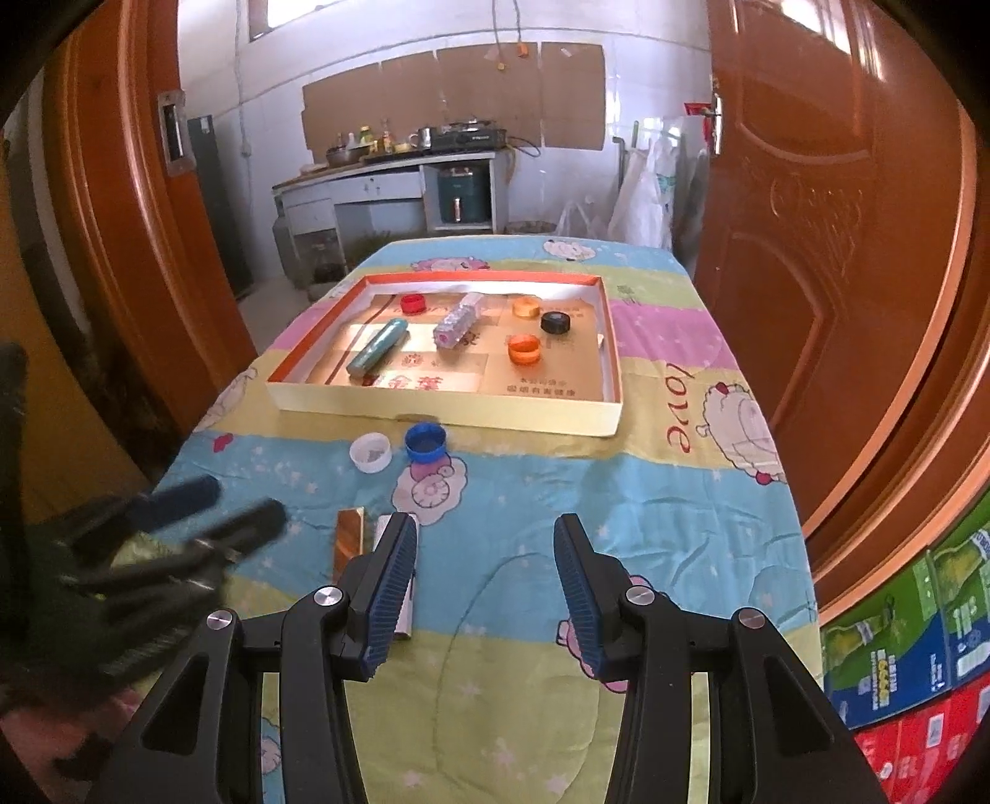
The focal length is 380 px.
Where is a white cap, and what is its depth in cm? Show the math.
Pixel: (372, 450)
Edges: (352, 461), (390, 445)
Span in pixels = √((390 - 352)² + (461 - 445)²) = 41 px
Real span ≈ 3.0 cm
Distance = focal length × real span / span in pixels = 380 × 3.0 / 41 = 27.8 cm
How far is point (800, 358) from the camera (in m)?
0.49
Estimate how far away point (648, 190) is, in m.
1.14
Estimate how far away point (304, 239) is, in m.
1.79
